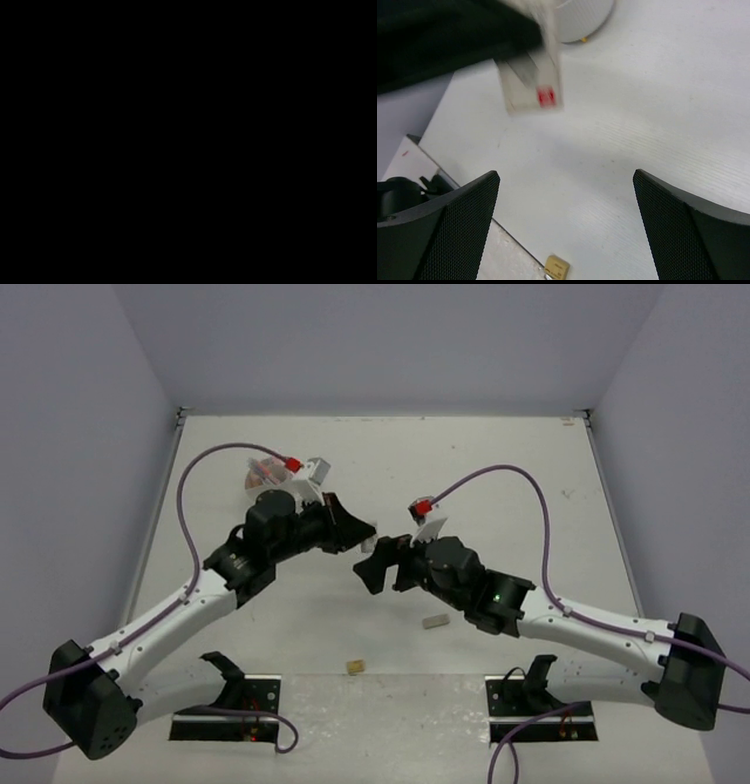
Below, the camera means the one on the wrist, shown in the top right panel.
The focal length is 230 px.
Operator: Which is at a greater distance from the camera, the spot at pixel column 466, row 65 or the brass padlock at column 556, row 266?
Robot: the brass padlock at column 556, row 266
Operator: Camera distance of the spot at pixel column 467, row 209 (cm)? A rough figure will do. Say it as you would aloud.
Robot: ten centimetres
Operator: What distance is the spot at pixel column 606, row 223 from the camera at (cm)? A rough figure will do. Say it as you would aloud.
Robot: thirty-one centimetres
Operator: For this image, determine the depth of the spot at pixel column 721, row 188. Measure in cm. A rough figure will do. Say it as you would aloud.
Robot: twenty-six centimetres
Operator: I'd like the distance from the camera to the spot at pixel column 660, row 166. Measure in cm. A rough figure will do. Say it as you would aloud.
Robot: thirty centimetres
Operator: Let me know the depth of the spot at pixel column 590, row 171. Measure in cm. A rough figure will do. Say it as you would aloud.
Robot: thirty-four centimetres
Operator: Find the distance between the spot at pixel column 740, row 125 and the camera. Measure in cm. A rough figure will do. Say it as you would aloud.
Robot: twenty-seven centimetres
